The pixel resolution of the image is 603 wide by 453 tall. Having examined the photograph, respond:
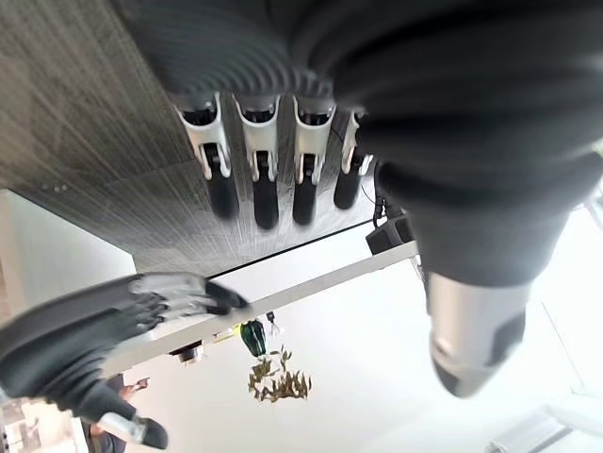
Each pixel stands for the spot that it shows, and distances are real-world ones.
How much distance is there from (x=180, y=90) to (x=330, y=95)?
0.125 feet

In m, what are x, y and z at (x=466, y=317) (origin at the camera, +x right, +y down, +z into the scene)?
(0.038, 0.018, 0.071)

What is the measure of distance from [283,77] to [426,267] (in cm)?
5.6

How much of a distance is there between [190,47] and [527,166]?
6.7 centimetres

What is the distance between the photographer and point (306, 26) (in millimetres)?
51

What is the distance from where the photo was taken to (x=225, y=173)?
157 millimetres

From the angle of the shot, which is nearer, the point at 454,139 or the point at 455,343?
the point at 454,139

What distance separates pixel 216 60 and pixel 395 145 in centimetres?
4.4

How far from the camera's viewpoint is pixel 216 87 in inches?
2.93

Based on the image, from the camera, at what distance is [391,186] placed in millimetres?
63

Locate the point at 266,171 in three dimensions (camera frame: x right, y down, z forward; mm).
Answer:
(-25, -41, 167)

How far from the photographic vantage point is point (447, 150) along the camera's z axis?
49 millimetres

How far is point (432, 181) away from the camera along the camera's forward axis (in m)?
0.056

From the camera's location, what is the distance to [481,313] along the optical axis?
0.224ft

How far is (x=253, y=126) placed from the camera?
0.118 metres

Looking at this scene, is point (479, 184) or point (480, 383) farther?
point (480, 383)

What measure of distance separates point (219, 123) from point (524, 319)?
0.132 m

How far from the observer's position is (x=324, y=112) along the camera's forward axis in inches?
3.85

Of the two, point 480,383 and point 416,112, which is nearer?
point 416,112

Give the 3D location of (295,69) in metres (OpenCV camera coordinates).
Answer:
(-0.003, -0.038, 0.064)

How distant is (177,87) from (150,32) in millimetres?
17
